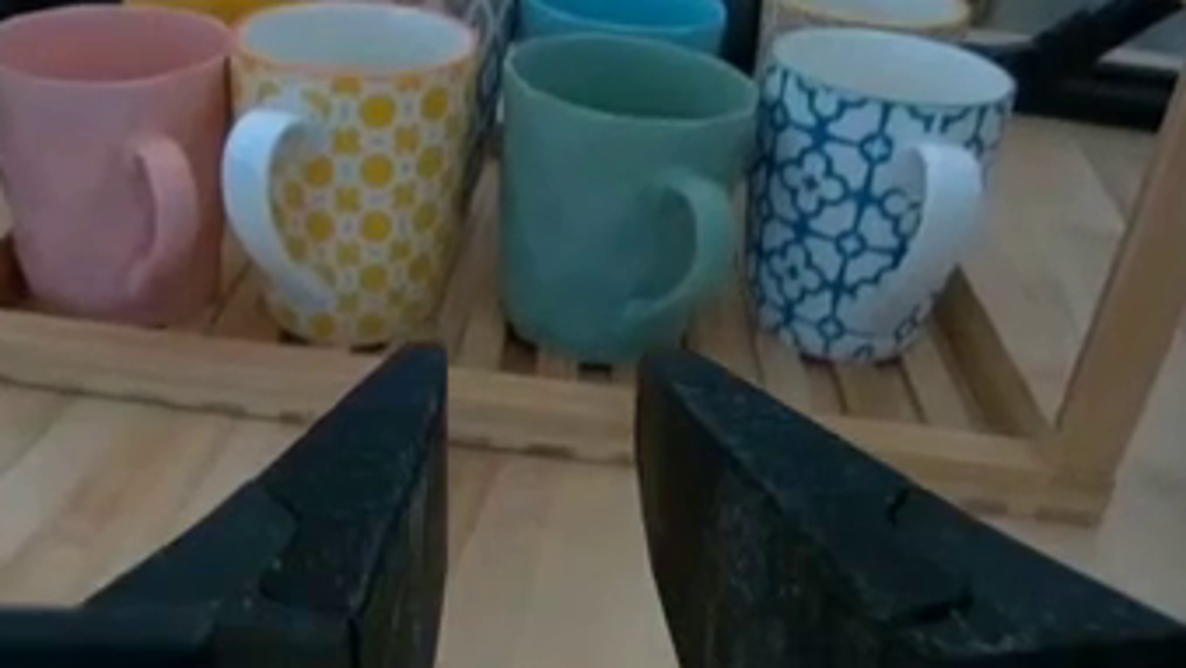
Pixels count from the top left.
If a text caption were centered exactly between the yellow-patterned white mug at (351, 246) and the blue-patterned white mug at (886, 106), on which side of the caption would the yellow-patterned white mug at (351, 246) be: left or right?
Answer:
left
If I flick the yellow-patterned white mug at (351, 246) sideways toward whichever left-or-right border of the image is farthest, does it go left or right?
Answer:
right
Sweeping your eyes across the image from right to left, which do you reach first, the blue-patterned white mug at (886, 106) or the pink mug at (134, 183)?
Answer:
the blue-patterned white mug
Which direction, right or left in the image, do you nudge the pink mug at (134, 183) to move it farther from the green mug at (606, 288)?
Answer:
left
